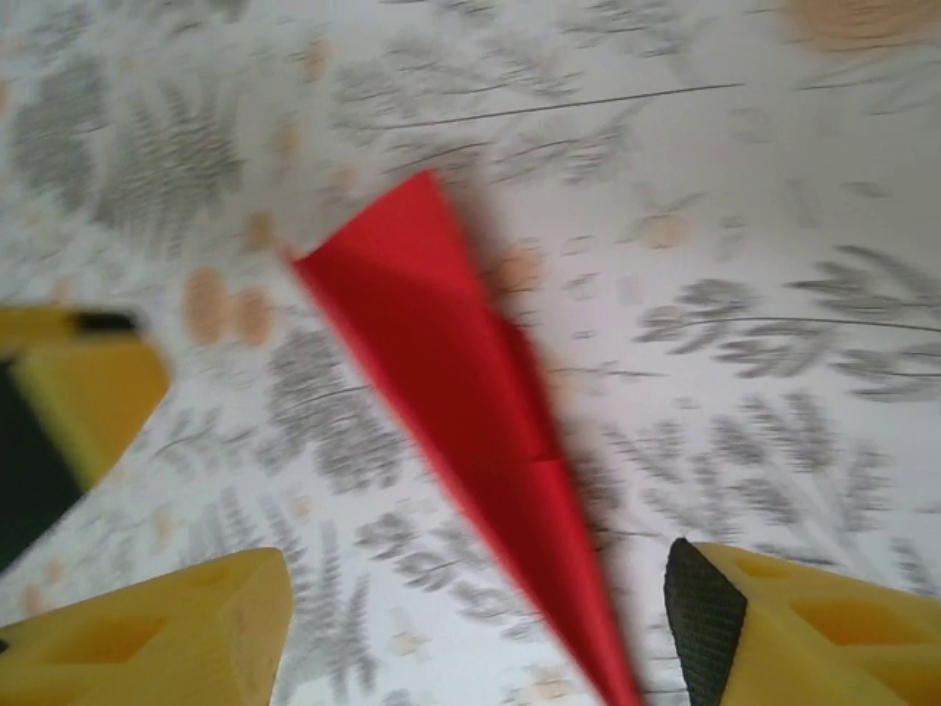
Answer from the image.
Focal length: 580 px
Is the red paper at pixel (393,280) on the left or right of the gripper as seen in the photo? Use a full sentence.
To bring the tool in line with the red paper at pixel (393,280), nudge it left.
In the direction the gripper is pointing, how far off is the red paper at pixel (393,280)? A rough figure will do. Use a full sentence.
Moving straight along its axis, the tool tip reaches the level of the red paper at pixel (393,280) after 12 centimetres.
